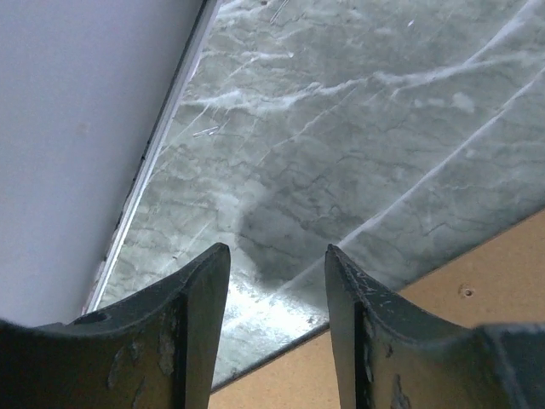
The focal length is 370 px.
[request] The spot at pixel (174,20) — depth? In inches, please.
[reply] About 6.2 inches
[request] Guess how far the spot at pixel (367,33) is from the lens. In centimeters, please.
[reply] About 13.5 centimeters
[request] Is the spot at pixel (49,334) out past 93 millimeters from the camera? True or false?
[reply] False
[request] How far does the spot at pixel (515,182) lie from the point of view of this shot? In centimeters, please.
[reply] About 12.9 centimeters
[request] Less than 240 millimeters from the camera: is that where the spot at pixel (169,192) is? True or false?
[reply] True
